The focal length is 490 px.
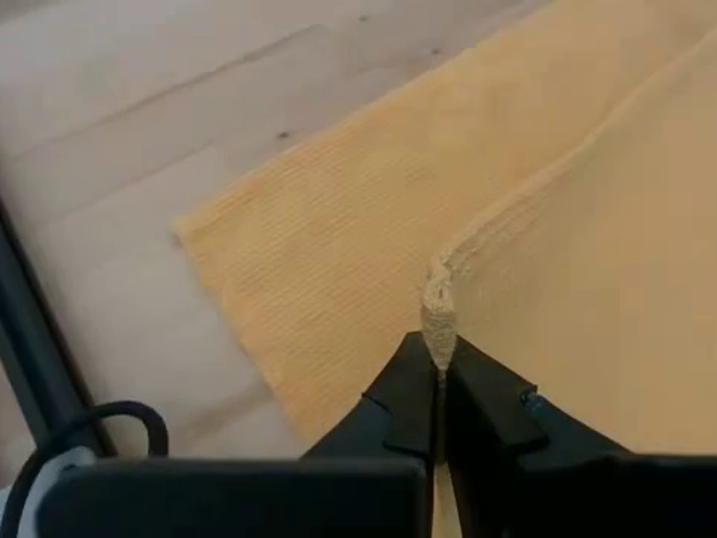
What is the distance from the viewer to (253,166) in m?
0.28

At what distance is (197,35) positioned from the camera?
0.991 feet

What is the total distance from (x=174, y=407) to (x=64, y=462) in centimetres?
4.8

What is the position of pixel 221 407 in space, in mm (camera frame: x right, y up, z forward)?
(-66, -67, 239)

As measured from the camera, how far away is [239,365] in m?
0.24

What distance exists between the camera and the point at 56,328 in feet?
0.81

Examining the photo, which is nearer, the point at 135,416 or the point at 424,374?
the point at 424,374

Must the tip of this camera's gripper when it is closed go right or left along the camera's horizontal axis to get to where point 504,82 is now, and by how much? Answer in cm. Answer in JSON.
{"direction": "right", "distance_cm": 7.5}

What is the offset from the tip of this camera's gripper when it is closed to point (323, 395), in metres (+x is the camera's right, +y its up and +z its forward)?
(-0.033, -0.042, 0.133)

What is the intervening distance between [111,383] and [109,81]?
0.574ft

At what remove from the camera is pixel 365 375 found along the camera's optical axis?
24.4 cm

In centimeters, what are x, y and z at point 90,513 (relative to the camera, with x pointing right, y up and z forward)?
(-2.0, -1.9, 3.7)

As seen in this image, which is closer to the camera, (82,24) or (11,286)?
(11,286)

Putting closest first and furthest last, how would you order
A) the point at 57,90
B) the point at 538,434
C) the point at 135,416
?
the point at 538,434
the point at 135,416
the point at 57,90

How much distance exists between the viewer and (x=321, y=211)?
270mm

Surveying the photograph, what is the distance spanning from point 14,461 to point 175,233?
129mm

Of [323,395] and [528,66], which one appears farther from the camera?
[528,66]

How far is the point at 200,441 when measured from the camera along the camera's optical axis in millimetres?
234

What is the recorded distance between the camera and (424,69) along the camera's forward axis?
0.30 m

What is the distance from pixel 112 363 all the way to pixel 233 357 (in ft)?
0.19

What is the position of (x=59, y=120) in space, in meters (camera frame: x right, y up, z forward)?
(-0.169, 0.084, 0.282)

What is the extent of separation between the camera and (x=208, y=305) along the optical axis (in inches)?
9.97

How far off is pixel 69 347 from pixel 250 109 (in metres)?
0.16

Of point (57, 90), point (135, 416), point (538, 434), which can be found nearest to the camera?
point (538, 434)

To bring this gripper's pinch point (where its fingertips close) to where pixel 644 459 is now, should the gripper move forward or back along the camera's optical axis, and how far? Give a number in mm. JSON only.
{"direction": "back", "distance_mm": 74}

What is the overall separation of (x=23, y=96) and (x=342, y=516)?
0.34m

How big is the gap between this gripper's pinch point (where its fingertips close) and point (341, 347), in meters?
0.14
